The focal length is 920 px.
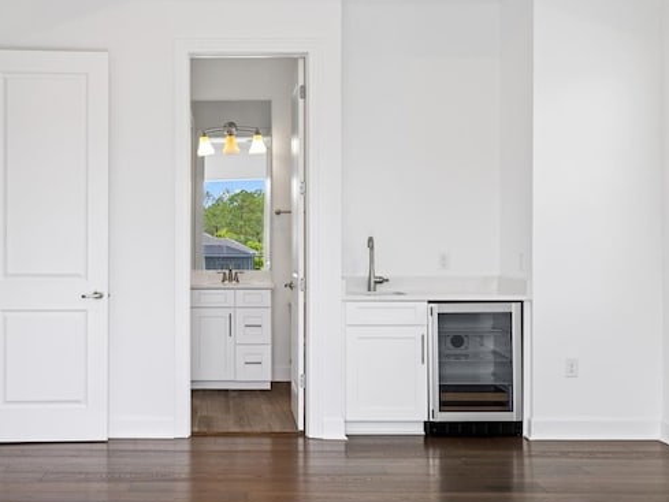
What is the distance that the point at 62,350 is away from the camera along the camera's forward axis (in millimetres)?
5307

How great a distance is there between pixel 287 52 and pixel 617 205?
216cm

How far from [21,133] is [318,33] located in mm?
1816

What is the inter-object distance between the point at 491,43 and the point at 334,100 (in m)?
1.27

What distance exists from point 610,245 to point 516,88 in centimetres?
114

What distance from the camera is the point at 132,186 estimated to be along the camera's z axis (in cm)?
545

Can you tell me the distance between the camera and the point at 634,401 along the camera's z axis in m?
5.39

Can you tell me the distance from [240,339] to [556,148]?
3.04 m

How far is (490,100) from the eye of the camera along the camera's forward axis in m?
6.05

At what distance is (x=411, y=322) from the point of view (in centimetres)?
548

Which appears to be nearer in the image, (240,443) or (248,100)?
(240,443)

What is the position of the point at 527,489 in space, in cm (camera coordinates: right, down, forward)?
(90, 111, 428)

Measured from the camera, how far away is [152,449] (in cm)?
514

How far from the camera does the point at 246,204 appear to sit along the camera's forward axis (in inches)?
301

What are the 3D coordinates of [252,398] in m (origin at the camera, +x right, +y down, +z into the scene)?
(-0.61, 1.10, 6.87)

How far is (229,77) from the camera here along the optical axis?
7.53 metres

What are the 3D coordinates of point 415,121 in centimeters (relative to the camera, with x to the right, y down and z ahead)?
(53, -86, 604)

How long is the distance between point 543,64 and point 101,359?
3.09m

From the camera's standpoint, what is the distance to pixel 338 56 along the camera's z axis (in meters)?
5.48

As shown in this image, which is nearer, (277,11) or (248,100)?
(277,11)

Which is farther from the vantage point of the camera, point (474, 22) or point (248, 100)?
point (248, 100)
